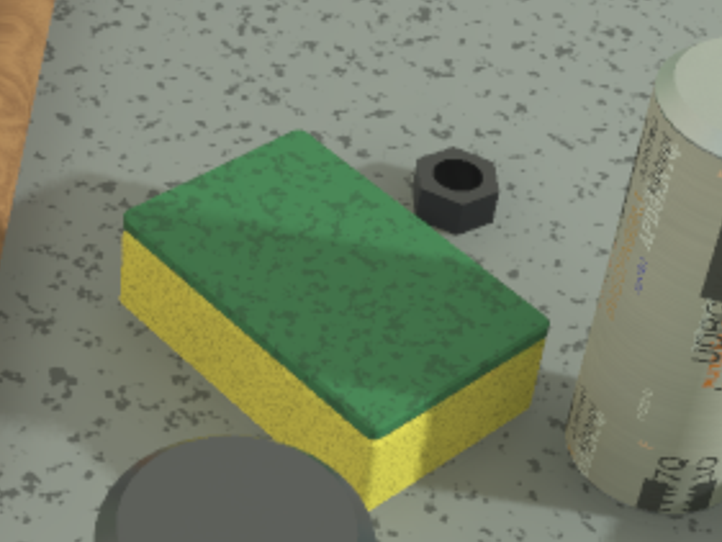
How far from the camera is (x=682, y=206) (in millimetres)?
498

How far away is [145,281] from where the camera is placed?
0.59 meters

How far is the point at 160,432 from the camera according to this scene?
573mm

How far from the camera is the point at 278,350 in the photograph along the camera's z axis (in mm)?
552

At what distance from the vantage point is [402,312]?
568 millimetres

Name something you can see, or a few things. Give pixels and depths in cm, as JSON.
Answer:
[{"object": "sponge", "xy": [332, 314], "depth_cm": 56.4}, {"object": "nut", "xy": [456, 191], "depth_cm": 64.6}]

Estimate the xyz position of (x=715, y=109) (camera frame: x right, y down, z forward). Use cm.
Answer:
(8.6, -3.9, 49.0)

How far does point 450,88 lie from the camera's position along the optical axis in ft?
2.33

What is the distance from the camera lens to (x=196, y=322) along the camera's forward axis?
0.58 metres

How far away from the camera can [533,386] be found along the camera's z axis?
587 mm

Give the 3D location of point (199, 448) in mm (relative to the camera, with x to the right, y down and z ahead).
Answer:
(-31, 34, 389)
